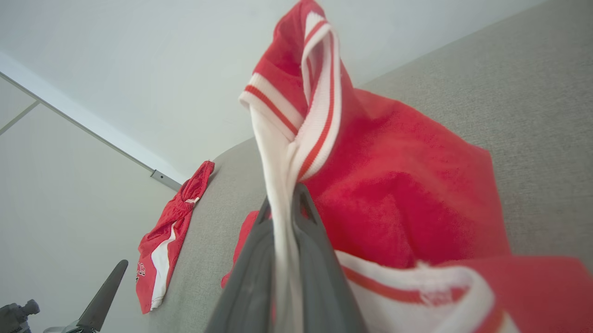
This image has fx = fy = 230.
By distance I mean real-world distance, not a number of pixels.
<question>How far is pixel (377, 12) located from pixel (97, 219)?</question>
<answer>~46.0 inches</answer>
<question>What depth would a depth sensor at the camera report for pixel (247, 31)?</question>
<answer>~19.7 inches</answer>
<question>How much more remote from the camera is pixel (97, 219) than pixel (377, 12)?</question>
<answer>~18.7 inches</answer>
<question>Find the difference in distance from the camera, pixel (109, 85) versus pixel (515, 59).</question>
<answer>~22.4 inches</answer>
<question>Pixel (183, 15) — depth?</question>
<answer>~20.0 inches</answer>
